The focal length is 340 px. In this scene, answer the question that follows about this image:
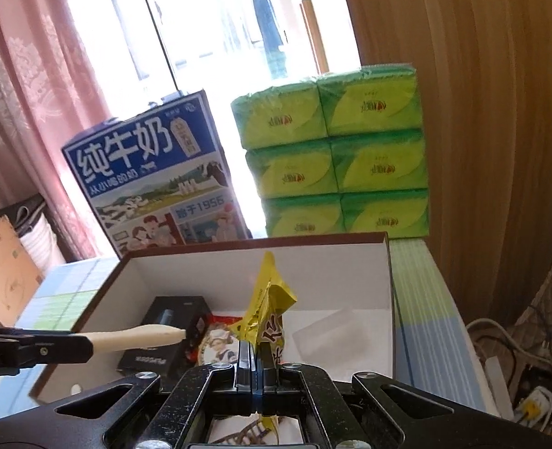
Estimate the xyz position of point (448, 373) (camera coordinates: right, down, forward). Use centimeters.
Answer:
(18.7, 15.1, 30.6)

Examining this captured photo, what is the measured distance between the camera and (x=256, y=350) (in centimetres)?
11.0

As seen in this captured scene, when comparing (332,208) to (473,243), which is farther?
(473,243)

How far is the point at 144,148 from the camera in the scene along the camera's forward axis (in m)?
0.451

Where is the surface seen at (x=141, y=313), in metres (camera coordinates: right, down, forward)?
(-0.188, 0.123, 0.443)

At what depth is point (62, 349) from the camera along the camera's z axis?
0.532 feet

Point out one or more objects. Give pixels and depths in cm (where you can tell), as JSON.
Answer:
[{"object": "yellow snack packet", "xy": [269, 312], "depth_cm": 12.1}, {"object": "brush", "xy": [139, 336]}, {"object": "box", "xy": [322, 271], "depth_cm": 38.6}]

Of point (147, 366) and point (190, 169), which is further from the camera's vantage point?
point (190, 169)

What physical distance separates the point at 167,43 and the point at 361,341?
1.520 metres

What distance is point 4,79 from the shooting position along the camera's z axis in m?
1.098

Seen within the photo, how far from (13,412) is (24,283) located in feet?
3.338

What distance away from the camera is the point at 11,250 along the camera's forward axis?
3.652ft

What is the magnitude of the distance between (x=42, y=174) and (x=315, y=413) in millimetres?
1732

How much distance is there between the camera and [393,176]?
0.457 m

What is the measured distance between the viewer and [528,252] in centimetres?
66.7

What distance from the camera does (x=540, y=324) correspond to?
0.616 m

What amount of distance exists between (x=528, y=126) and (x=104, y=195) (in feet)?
2.519

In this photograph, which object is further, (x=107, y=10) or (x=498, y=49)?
(x=107, y=10)
